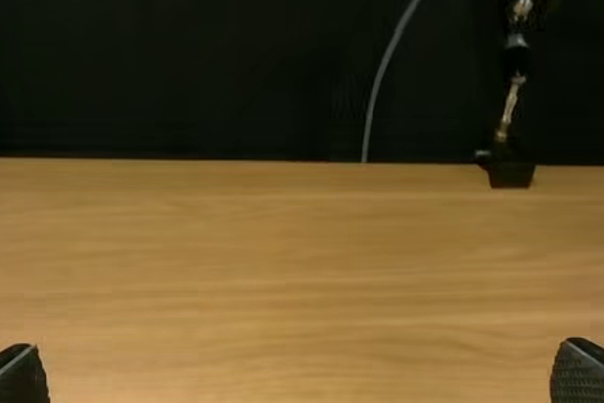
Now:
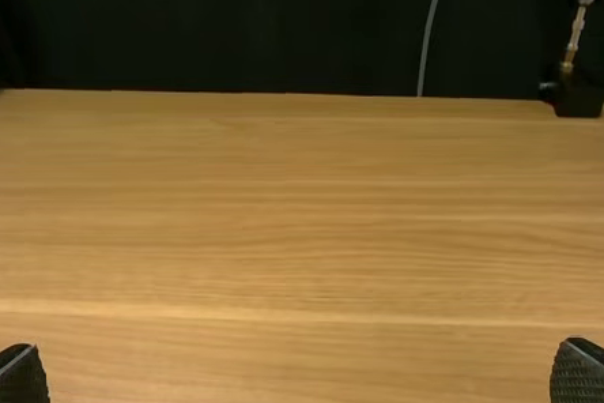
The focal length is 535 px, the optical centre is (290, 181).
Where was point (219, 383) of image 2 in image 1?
out of view
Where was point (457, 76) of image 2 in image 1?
[402, 134]
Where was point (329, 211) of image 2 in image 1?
[276, 320]
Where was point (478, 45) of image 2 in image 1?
[420, 106]
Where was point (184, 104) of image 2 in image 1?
[135, 178]
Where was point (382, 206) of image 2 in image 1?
[325, 310]
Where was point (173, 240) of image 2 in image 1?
[129, 363]
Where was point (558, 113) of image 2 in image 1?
[492, 184]
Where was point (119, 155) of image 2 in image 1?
[72, 252]
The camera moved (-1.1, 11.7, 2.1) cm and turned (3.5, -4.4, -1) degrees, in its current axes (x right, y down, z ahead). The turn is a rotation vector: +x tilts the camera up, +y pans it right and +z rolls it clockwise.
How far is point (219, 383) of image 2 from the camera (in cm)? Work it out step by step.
Same point in image 1: out of view, so can't triangulate
Depth by eye ≈ 27.2 cm
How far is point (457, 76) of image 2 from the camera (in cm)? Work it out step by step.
Same point in image 1: (402, 134)
Lens distortion: small
With the camera's turn undone = (402, 134) rotated by (-3.5, 4.4, 1) degrees = (446, 169)
Parallax in y = 169 - 76 = 93 px
Pixels from centre = 169 - 181 = -12 px
Depth = (focal length * move down - pixels from centre * move ahead) / parallax = (535 * 11.7 - (-12) * 2.1) / 93 = (6259.5 - (-25.2)) / 93 = 6284.7 / 93 = 67.6 cm
